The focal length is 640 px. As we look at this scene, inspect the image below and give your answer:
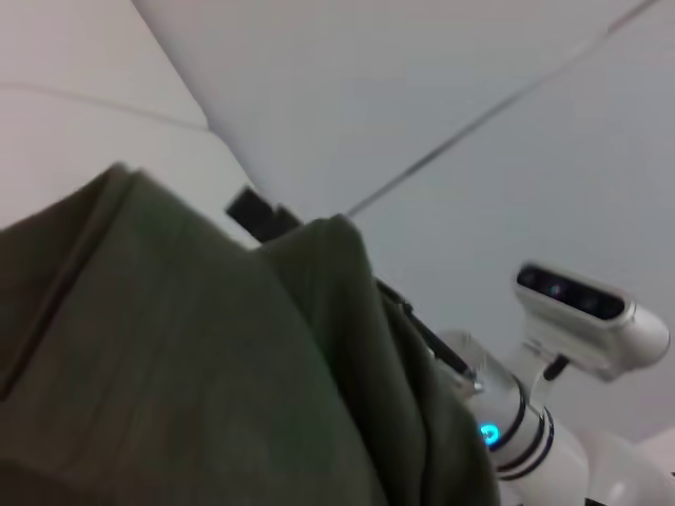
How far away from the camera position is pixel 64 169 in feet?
1.516

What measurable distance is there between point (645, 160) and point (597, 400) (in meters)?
0.255

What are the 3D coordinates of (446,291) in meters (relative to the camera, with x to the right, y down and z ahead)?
(0.132, 0.039, 0.727)

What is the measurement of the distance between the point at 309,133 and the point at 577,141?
0.964 feet

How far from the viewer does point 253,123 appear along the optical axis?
77.5 cm

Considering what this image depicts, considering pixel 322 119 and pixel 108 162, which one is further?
pixel 322 119

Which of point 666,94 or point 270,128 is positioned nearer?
point 666,94

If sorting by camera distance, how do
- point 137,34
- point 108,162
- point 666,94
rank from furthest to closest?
point 137,34 > point 666,94 > point 108,162

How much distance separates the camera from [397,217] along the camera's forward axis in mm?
735

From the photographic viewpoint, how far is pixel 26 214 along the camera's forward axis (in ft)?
1.305

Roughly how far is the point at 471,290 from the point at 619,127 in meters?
0.225

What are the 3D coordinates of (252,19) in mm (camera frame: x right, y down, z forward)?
(-92, -281, 762)

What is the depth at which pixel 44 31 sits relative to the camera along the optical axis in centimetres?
56.4

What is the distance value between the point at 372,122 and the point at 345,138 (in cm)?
3.7

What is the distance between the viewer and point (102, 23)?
26.81 inches

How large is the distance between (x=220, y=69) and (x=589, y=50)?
0.413 m

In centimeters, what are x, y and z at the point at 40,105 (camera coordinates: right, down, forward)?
(-21.7, -11.4, 48.7)

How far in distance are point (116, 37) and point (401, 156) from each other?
13.08 inches

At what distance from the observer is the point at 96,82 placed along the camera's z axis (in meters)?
0.588

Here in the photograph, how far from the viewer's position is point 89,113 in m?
0.543

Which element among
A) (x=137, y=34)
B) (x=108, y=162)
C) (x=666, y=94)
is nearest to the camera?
(x=108, y=162)

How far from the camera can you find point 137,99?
2.107ft

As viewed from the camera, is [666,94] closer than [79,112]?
No
